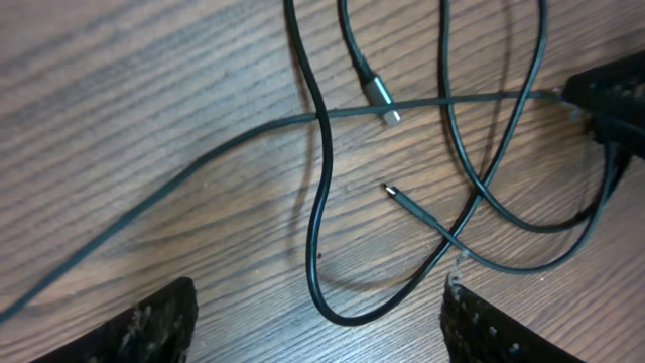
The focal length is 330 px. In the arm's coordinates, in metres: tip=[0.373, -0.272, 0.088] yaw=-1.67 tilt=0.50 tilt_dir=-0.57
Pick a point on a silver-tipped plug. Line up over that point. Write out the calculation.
Silver-tipped plug: pixel (379, 97)
Spot straight below the gripper: (282, 238)
Offset right in the image ≈ 0.056 m
Offset up in the image ≈ 0.083 m
Image right, in the arm's axes = (cos(yaw), sin(yaw)) = (cos(-1.67), sin(-1.67)) = (-0.099, -0.995)
Image up, in the arm's axes = (-sin(yaw), cos(yaw)) = (0.995, -0.099)
Move = offset right · image right + offset up · image up = 0.056 · (-0.099, -0.995) + 0.083 · (0.995, -0.099) = (0.077, -0.064) m
Target = tip + move = (0.373, -0.272) + (0.077, -0.064) = (0.450, -0.336) m
Distance to move = √(0.077² + (-0.064)²) = 0.100 m
Lined up before moving (within 0.02 m)? 0.100 ≥ 0.02, so no
